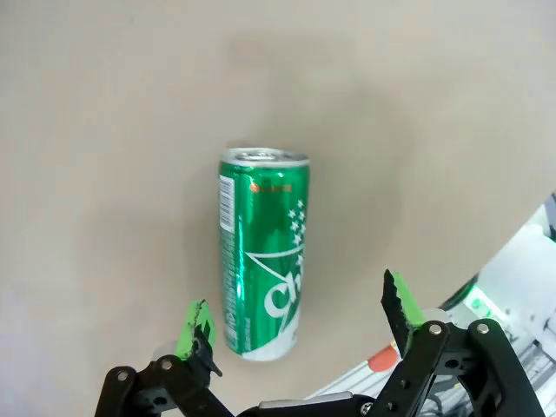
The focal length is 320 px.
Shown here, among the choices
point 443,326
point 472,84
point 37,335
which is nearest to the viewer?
point 443,326

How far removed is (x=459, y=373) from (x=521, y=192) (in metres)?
0.23

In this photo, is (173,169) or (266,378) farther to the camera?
(266,378)

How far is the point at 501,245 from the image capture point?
248 mm

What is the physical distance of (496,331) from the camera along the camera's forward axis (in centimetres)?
8.2

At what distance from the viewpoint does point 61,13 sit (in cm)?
14.6

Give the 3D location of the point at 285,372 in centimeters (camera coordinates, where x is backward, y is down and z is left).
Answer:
(-26.2, 14.4, -0.6)

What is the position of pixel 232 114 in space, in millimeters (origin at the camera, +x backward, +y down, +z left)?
(-188, -62, 29)

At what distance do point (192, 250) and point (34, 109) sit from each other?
6.21 inches

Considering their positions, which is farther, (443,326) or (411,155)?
(411,155)

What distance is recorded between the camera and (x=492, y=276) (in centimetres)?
36.5

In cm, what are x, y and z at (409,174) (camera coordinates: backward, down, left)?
(-21.4, -2.9, -9.5)

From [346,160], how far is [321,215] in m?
0.04

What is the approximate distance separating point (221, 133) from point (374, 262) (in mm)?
148

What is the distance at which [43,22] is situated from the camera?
0.15m

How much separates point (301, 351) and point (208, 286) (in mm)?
102

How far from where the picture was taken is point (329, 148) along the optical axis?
0.661ft

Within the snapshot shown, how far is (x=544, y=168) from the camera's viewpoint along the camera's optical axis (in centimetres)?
22.8

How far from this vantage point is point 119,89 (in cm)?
17.3

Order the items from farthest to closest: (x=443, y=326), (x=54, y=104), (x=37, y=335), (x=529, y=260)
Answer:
(x=529, y=260), (x=37, y=335), (x=54, y=104), (x=443, y=326)

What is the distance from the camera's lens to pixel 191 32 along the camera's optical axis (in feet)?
0.55

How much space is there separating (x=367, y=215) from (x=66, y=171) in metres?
0.22

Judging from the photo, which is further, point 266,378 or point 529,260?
point 529,260
